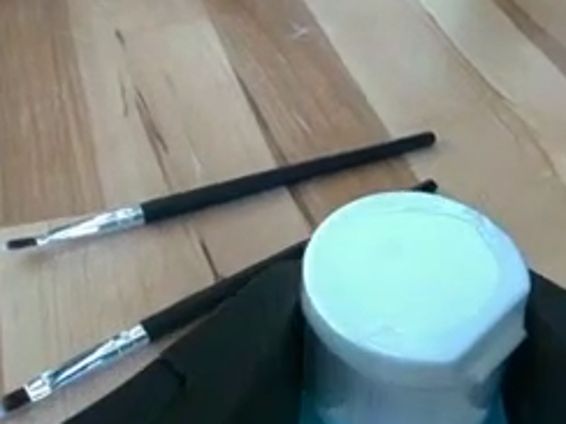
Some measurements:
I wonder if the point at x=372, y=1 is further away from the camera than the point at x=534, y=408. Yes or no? Yes
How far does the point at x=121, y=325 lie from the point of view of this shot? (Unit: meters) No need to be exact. 0.20
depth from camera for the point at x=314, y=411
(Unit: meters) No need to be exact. 0.10
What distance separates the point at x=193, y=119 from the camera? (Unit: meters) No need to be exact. 0.27
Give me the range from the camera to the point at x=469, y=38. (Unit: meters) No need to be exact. 0.32
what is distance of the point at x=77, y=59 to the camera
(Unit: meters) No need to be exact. 0.29
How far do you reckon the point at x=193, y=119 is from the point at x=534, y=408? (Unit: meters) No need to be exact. 0.20
